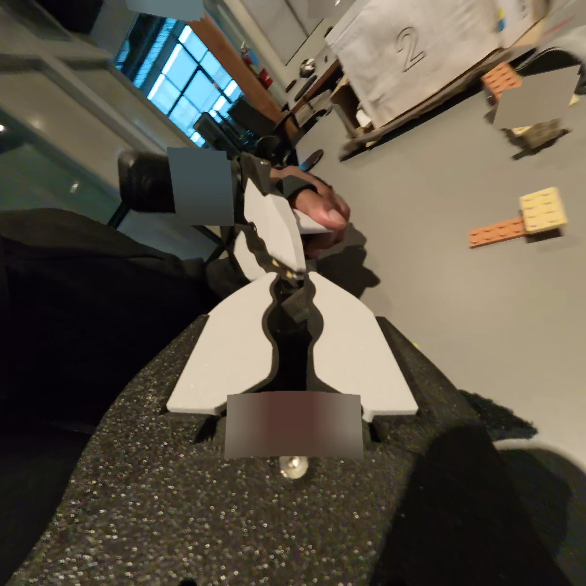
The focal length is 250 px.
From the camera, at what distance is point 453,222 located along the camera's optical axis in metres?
0.210

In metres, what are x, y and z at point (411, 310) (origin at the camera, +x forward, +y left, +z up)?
(0.193, -0.093, -0.014)

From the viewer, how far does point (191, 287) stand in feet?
1.125

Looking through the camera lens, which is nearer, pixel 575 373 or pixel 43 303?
pixel 575 373

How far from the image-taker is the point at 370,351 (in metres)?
0.080

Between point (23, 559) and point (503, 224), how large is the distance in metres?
0.351

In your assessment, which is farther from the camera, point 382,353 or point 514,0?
point 514,0

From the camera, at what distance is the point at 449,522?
0.042m

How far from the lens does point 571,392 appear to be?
11.4cm

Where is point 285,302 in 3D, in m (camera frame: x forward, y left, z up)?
(0.170, 0.005, -0.007)

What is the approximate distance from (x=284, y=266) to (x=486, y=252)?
147 millimetres

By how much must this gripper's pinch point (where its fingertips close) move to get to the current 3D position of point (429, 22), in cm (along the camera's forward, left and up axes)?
(14.7, -16.2, 31.1)

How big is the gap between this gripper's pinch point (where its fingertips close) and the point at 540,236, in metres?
0.162

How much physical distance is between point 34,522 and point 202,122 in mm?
1968

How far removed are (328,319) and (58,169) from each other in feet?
9.728

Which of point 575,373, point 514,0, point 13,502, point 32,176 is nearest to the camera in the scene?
point 575,373

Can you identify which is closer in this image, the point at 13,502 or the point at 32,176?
the point at 13,502

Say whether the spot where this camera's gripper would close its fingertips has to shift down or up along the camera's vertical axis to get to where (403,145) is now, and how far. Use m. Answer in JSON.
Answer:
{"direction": "up", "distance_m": 0.189}

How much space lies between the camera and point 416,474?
0.048 meters

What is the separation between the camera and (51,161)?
2.035 meters

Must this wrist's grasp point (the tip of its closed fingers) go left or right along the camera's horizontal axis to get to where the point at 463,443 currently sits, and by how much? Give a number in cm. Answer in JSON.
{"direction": "right", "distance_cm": 4.0}

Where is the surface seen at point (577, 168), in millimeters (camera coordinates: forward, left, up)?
(165, -191, 83)

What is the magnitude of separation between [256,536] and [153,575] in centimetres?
1.5

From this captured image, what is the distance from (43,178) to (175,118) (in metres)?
3.242

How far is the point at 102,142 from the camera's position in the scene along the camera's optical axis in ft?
7.945

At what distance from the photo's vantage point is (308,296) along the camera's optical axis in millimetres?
122

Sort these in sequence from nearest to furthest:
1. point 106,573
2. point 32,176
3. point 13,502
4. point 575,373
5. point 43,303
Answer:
point 106,573 < point 575,373 < point 13,502 < point 43,303 < point 32,176
